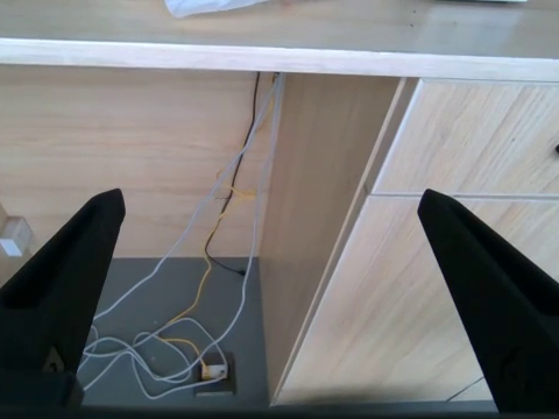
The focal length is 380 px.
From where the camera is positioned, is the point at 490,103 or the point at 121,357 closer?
the point at 490,103

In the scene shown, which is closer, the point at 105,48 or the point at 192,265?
the point at 105,48

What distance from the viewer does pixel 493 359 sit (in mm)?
97

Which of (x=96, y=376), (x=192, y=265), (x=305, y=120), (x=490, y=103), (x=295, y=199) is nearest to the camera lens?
(x=490, y=103)

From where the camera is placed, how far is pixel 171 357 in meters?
1.025

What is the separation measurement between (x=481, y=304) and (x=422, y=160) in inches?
12.26

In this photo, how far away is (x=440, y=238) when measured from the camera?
121 millimetres

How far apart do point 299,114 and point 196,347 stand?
71.9 centimetres

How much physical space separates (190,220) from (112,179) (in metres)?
0.245

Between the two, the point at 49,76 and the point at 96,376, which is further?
the point at 96,376

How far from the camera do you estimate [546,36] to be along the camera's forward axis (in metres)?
0.334

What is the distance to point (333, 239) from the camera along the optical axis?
49.6cm

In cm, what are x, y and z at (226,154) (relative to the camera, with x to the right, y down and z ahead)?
(-13.1, -13.3, 93.4)

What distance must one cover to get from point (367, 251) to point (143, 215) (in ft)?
2.526

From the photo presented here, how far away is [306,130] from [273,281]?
1.465 feet

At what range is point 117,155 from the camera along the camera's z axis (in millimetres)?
911

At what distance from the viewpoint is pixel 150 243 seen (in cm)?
116.4

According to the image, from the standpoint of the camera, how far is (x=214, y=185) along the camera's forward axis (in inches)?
39.40

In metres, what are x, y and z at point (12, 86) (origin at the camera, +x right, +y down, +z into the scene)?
(-0.556, -0.257, 0.757)

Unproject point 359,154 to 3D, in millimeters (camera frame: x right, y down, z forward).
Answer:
(83, -58, 417)

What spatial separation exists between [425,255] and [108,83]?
0.683 meters

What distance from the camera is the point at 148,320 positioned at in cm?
107.5

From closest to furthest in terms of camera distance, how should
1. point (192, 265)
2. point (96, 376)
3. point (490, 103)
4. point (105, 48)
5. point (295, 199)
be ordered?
point (105, 48) → point (490, 103) → point (295, 199) → point (96, 376) → point (192, 265)
